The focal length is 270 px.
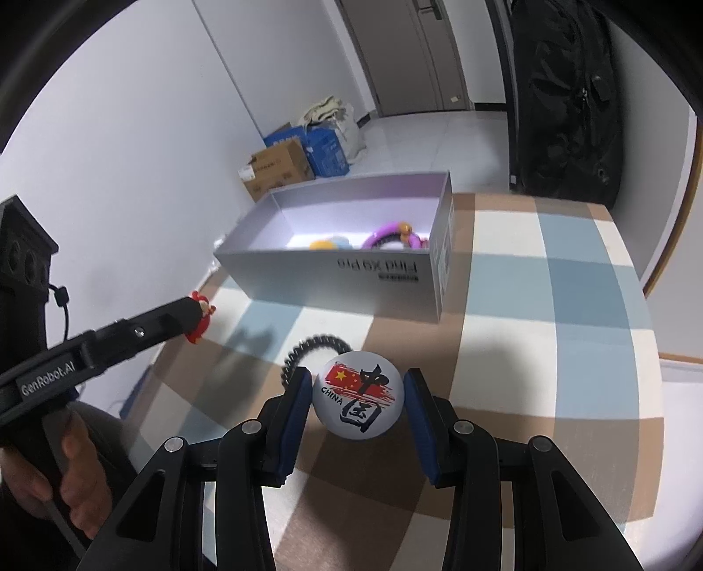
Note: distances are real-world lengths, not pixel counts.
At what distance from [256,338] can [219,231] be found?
40.36 inches

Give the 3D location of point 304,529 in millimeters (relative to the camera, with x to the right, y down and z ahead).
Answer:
(-31, 126, 111)

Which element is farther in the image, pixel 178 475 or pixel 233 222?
pixel 233 222

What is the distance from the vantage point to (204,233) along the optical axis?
0.964 m

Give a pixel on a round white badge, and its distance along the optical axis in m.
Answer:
(357,394), 0.114 m

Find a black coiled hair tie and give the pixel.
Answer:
(308, 347)

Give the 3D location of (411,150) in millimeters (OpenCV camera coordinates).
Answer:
(305, -895, 1373)

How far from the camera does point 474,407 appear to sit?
132 mm

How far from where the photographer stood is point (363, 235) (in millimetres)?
256

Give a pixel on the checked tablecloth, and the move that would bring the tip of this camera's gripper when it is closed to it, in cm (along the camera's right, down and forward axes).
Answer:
(549,316), offset (12.4, -2.9, 1.7)

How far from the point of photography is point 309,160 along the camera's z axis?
114.0cm

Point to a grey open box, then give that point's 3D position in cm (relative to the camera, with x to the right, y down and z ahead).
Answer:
(352, 268), at (-0.4, -2.1, 15.9)

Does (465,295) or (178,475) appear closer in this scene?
(178,475)

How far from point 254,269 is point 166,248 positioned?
0.918 m

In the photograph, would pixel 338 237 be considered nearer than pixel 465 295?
No

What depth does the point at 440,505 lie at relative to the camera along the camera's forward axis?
0.103m

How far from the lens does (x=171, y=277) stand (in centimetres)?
86.4

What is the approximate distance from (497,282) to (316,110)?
1.415m

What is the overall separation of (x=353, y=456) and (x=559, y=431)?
0.379ft

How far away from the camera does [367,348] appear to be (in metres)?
0.178

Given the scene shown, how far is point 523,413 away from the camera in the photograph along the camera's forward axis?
118mm
